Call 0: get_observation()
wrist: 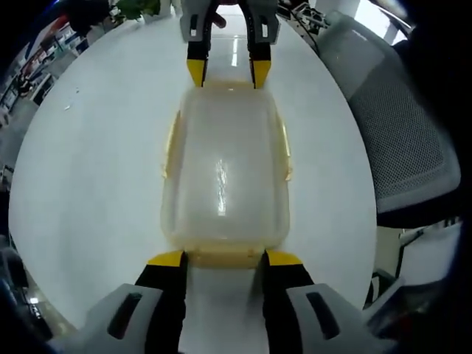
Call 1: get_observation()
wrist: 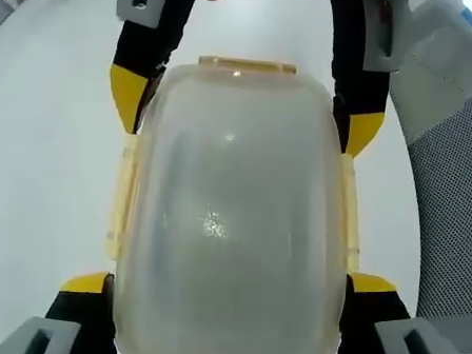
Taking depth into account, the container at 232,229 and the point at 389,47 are 13.5 centimetres apart.
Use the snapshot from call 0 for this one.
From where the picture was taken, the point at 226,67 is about 19.3 centimetres away.
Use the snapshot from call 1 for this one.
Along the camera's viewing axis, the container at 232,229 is 14.4 centimetres out.
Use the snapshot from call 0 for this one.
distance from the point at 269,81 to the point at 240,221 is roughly 18.8 centimetres
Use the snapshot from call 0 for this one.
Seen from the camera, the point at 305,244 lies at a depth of 12.4 centimetres.
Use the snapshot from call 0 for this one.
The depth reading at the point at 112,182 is 13.5 centimetres.
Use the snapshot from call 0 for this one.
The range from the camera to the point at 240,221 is 12.9 centimetres.
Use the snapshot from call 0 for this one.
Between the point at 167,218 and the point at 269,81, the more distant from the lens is the point at 269,81.
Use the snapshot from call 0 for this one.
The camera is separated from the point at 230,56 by 20.6 centimetres.
